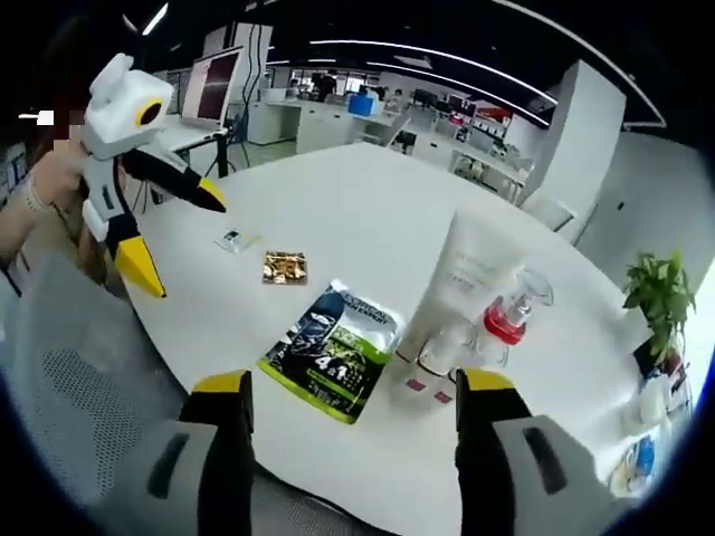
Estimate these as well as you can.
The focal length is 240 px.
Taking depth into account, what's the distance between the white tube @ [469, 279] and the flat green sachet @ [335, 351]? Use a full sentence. The distance from the white tube @ [469, 279] to the flat green sachet @ [335, 351] is 164 millimeters.
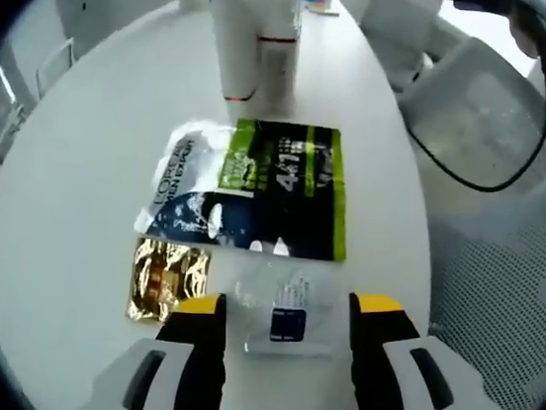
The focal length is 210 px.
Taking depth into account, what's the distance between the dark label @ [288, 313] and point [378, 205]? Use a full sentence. The distance from the dark label @ [288, 313] to point [378, 205] is 107 millimeters.
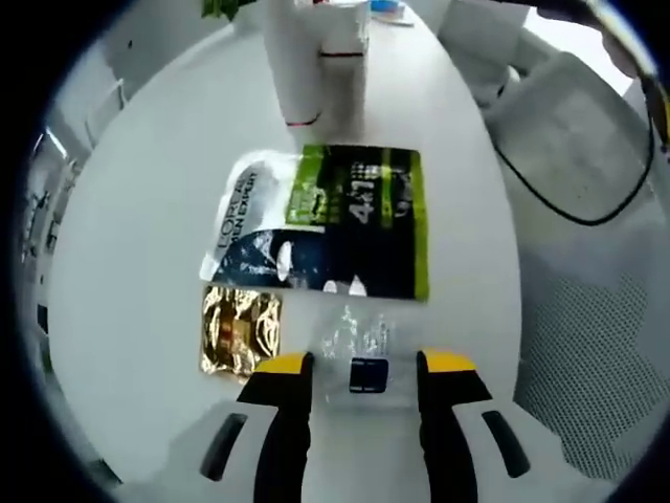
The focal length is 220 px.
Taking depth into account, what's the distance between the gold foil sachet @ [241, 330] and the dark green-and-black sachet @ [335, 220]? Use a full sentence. The distance from the gold foil sachet @ [241, 330] to the dark green-and-black sachet @ [335, 220] is 97 millimeters.
